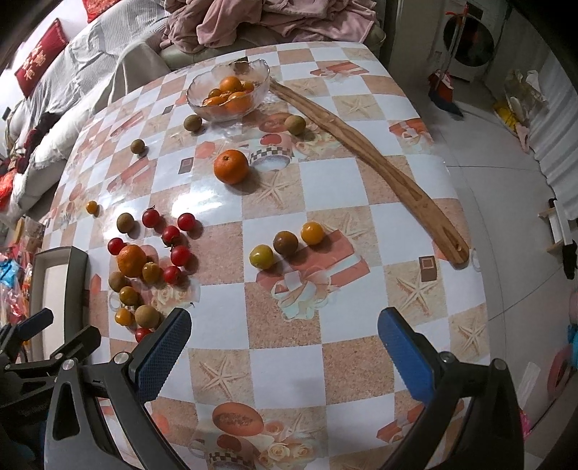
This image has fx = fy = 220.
estimated depth of the spot at pixel (205, 119) (meters) = 0.259
the long curved wooden stick at (379, 159) distance to camera (meters) = 0.215
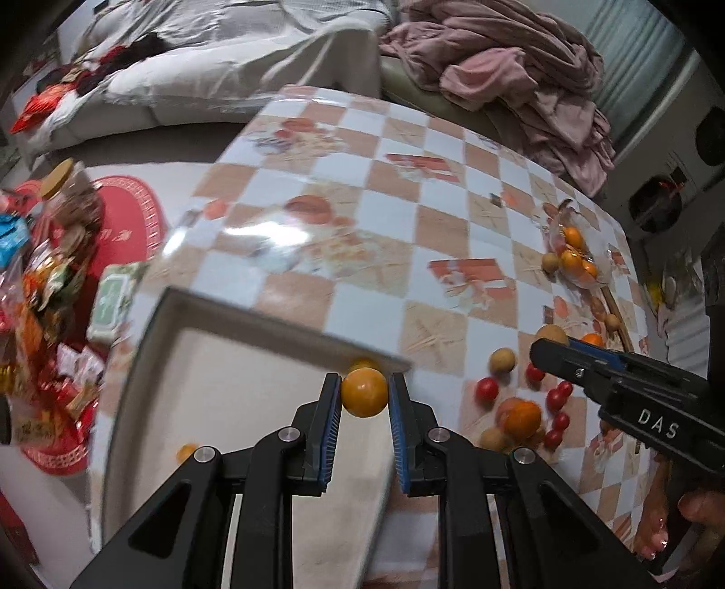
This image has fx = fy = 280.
estimated depth of the shallow white tray at (181, 313) (meters) = 0.210
the small orange fruit at (365, 392) distance to camera (meters) = 0.113
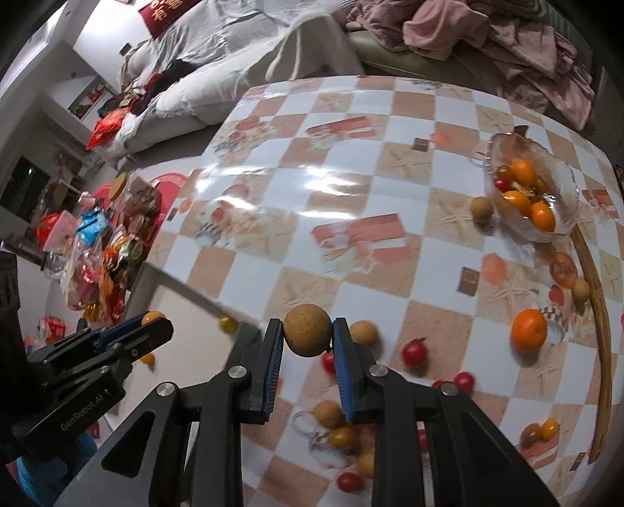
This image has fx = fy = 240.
estimated depth of the round tan fruit at (307, 330) (meters) = 0.109
the checkered table at (332, 187) distance to camera (meters) = 0.265
